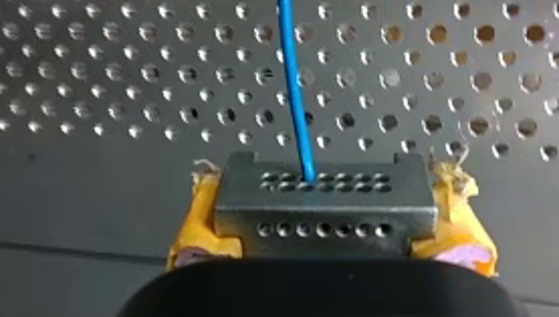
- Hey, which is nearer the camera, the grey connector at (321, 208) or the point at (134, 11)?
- The grey connector at (321, 208)
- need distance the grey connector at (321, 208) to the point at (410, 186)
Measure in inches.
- 0.8 in
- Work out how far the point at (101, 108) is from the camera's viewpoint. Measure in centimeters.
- 34.8 cm
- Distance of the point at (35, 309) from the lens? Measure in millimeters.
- 390 mm
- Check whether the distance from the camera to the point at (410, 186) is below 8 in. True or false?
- True
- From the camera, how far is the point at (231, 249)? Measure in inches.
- 4.8 in
